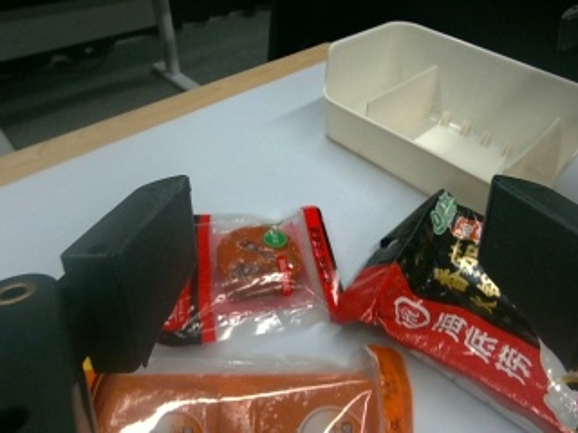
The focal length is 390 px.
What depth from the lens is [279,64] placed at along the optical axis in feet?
1.877

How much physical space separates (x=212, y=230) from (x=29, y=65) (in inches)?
76.58

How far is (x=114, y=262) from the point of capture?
0.070 metres

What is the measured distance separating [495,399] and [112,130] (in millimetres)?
426

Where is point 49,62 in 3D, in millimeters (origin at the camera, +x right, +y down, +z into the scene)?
(-1074, -696, 1827)

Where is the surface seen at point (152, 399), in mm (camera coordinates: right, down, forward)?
(-71, 96, 210)

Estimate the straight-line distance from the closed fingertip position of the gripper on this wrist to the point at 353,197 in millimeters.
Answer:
253

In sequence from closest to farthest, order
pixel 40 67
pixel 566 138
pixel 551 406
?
pixel 551 406 → pixel 566 138 → pixel 40 67

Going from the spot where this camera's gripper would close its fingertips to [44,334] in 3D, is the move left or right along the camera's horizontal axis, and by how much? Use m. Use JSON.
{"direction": "left", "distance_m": 0.047}

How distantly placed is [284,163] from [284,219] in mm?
95

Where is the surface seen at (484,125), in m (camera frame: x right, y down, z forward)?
(0.210, -0.098, 0.405)

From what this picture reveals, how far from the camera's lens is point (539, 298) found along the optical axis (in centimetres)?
8.0

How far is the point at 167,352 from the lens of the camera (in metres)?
0.246

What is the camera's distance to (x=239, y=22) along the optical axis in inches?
91.68

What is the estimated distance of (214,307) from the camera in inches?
10.06

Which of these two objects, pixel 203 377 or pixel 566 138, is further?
pixel 566 138

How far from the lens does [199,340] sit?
243 millimetres

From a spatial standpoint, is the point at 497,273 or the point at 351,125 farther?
the point at 351,125

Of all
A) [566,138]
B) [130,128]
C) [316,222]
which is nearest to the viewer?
[316,222]

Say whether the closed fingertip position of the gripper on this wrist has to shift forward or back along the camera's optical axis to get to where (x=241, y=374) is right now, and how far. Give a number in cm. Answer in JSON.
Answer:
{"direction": "forward", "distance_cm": 12.4}

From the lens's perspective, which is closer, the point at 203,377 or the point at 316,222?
the point at 203,377

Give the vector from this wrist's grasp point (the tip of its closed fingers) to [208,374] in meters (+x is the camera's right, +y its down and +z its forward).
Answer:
(-0.058, 0.095, 0.121)

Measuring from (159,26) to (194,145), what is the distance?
1.488m

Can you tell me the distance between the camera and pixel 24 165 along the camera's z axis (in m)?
0.392

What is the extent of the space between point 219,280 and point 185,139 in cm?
19.7

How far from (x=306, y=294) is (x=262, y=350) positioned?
1.77 inches

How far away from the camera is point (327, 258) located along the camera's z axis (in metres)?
0.285
